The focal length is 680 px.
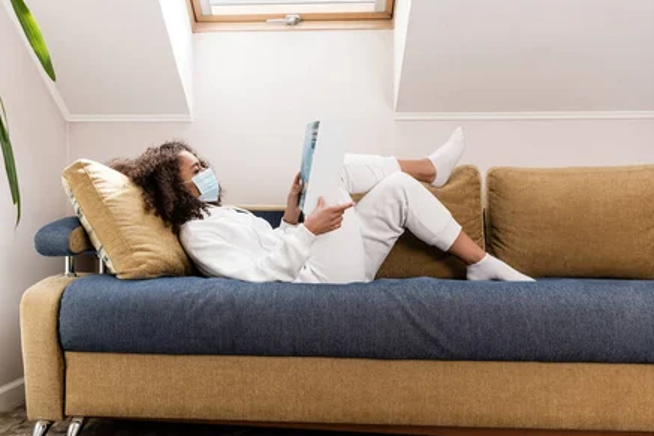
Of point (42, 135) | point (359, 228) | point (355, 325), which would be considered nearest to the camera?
point (355, 325)

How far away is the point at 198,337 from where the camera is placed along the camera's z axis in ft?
5.57

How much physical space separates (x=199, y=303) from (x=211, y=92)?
1.48m

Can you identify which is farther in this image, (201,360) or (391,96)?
(391,96)

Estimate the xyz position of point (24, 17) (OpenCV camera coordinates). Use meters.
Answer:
(-0.50, -0.33, 1.13)

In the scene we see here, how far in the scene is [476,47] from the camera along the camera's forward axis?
2753mm

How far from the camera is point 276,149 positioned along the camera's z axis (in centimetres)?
296

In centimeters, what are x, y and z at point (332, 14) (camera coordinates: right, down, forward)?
(2, -87, 298)

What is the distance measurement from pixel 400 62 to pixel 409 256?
35.2 inches

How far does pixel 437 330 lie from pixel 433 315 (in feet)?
0.13

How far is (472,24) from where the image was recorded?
8.81 ft

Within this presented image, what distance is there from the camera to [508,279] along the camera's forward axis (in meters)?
2.08

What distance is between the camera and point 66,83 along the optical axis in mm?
2800

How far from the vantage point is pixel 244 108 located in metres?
2.96

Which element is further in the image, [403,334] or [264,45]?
[264,45]

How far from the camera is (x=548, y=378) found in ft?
5.66

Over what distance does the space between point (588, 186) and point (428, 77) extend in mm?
785

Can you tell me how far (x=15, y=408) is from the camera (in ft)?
7.38

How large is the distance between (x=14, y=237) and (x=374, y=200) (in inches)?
50.1

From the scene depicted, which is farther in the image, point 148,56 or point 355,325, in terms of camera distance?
point 148,56

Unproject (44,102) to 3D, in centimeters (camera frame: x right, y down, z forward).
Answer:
(-113, -46, 270)

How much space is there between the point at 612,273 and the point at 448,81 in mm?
997

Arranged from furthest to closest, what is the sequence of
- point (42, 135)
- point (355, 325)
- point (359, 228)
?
point (42, 135) > point (359, 228) > point (355, 325)
